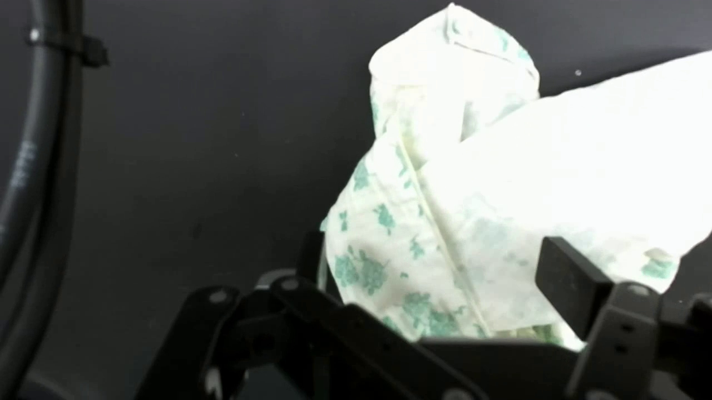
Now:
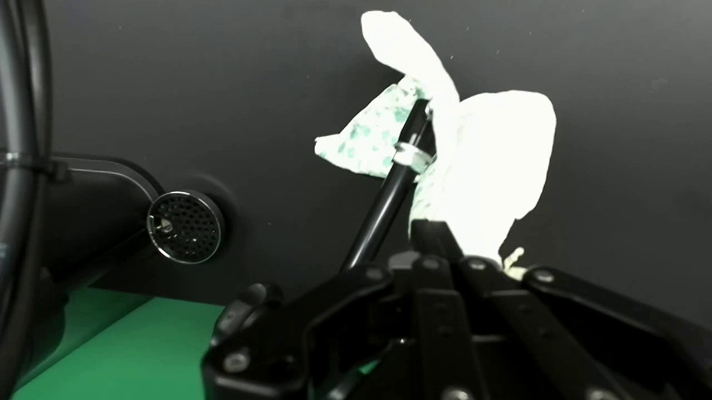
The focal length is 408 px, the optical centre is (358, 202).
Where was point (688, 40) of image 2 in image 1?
out of view
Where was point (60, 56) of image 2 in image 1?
out of view
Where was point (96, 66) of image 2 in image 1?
out of view
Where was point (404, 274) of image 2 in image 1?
on the gripper
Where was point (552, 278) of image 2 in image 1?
on the gripper
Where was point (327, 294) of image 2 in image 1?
on the gripper
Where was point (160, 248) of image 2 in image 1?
out of view
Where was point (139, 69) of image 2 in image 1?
out of view
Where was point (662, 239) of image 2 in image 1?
out of view
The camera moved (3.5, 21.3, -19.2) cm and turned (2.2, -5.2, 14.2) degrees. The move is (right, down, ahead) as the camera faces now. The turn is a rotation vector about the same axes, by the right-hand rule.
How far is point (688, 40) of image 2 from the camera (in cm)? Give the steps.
In image 1: out of view, so can't triangulate
Depth by eye ~ 39.5 cm
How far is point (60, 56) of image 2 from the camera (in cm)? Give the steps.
In image 1: out of view, so can't triangulate
Depth by eye ~ 45.5 cm
